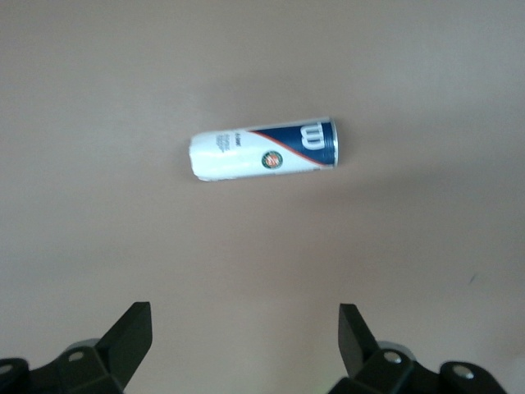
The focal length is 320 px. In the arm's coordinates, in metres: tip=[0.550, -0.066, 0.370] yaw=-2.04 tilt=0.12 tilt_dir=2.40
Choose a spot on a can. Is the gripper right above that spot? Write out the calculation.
Can: at (296, 147)
Where the gripper would land: (266, 192)
Error right in the image ≈ 0.046 m
Error up in the image ≈ 0.077 m
Image right, in the arm's axes = (cos(yaw), sin(yaw)) = (cos(-2.04), sin(-2.04)) = (-0.452, -0.892)
Image up, in the arm's axes = (-sin(yaw), cos(yaw)) = (0.892, -0.452)
Move = error right × image right + error up × image up = 0.046 × (-0.452, -0.892) + 0.077 × (0.892, -0.452) = (0.048, -0.076) m
Target = tip + move = (0.550, -0.066) + (0.048, -0.076) = (0.598, -0.142) m
Distance to move = √(0.048² + (-0.076)²) = 0.090 m
Lined up (within 0.02 m)? 0.090 ≥ 0.02, so no
